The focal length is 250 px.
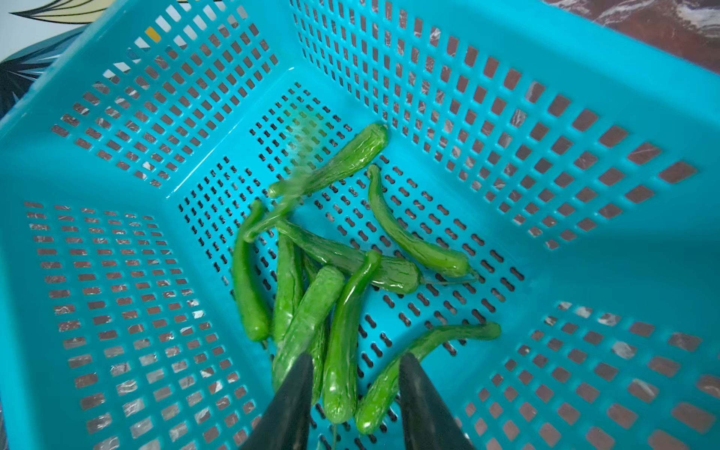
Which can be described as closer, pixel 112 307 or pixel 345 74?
pixel 112 307

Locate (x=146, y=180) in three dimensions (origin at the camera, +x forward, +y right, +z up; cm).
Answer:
(24.3, -20.0, 3.7)

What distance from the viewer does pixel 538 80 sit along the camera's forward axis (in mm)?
103

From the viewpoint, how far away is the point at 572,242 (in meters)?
0.135

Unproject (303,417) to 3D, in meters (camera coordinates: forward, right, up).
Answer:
(0.080, -0.016, -0.058)

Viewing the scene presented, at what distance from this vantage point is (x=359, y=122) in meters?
0.224

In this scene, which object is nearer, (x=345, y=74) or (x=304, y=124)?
(x=345, y=74)

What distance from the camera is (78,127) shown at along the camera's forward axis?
19.7 centimetres

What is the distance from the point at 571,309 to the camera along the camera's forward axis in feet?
0.445

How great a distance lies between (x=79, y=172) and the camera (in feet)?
0.677

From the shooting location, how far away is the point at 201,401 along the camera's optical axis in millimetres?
152

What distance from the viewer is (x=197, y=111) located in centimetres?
23.9

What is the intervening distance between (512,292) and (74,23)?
529mm

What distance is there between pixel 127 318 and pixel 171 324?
0.024m

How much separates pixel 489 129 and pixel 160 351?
9.17 inches

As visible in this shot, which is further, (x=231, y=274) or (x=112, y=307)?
(x=231, y=274)

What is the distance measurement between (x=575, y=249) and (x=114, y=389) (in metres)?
0.250
